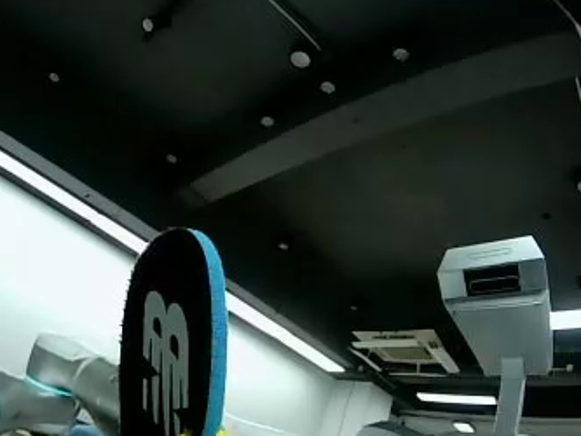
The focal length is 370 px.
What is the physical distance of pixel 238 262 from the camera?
3672 mm

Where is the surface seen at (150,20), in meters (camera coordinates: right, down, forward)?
(-0.727, -1.212, 1.847)

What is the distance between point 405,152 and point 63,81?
280.6cm

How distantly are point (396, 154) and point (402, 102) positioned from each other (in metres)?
0.783

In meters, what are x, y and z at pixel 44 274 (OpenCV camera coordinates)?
(-2.023, 0.406, 2.540)

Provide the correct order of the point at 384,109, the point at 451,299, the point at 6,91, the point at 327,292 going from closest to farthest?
the point at 451,299 < the point at 384,109 < the point at 6,91 < the point at 327,292

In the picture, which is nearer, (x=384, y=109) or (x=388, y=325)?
(x=384, y=109)

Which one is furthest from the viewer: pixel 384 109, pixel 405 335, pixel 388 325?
pixel 388 325

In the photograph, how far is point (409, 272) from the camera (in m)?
3.658

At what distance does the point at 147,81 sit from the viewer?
257.0 cm

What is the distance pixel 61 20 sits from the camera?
82.72 inches

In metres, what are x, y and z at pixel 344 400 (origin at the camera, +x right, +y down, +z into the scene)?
(0.865, 2.513, 4.752)

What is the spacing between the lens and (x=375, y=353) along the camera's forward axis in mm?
4013

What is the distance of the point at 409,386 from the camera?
454.9cm

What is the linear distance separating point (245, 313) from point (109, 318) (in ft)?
4.613

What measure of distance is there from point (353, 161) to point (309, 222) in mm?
970

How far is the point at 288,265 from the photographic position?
4.122 meters

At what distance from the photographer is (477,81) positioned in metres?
1.576

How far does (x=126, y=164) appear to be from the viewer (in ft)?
9.998

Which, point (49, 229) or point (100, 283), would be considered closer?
point (49, 229)

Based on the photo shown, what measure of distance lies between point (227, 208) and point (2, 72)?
100.43 inches

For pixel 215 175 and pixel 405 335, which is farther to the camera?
pixel 405 335

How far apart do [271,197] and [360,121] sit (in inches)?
62.23
